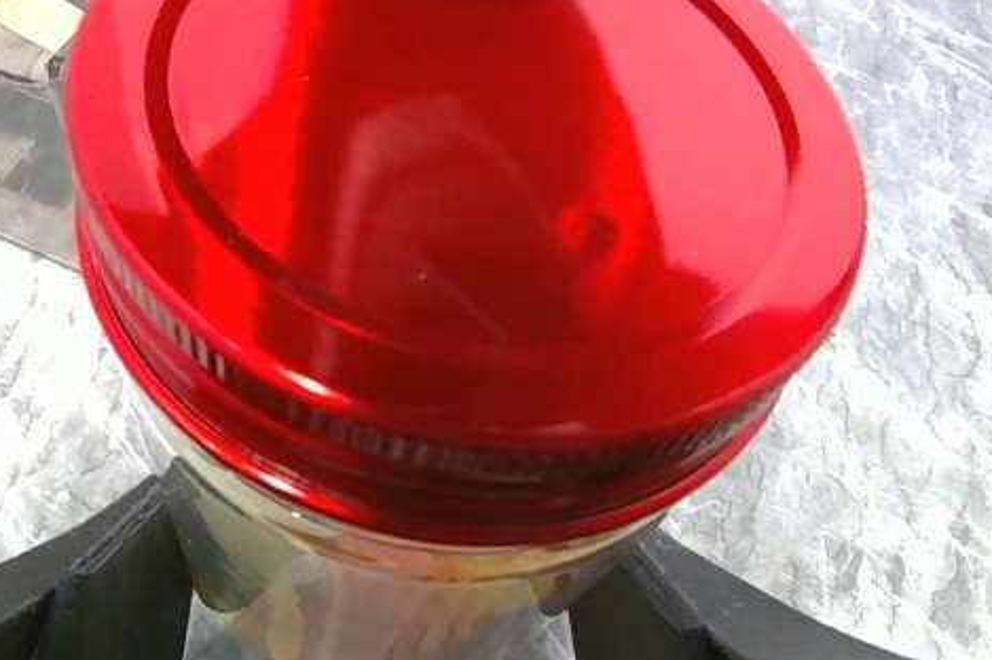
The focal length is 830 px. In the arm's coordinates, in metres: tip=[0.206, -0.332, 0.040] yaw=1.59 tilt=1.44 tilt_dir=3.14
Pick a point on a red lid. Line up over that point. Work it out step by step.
Red lid: at (472, 218)
Spot straight below the gripper: (391, 490)
Offset right in the image: about -0.003 m
Offset up in the image: about -0.021 m, after correcting for the viewing angle (in raw pixels, the point is above the landing spot)
Image right, in the arm's axes = (cos(yaw), sin(yaw)) = (cos(1.59), sin(1.59)) = (-0.019, 1.000)
Image up, in the arm's axes = (-sin(yaw), cos(yaw)) = (-1.000, -0.019)
Move = offset right * image right + offset up * image up = -0.003 * (-0.019, 1.000) + (-0.021) * (-1.000, -0.019) = (0.021, -0.003) m
New position = tip + move = (0.206, -0.332) + (0.021, -0.003) = (0.227, -0.335) m
Distance to move = sqrt(0.021^2 + (-0.003)^2) = 0.021 m
Lined up before moving (within 0.02 m)? 0.021 >= 0.02, so no
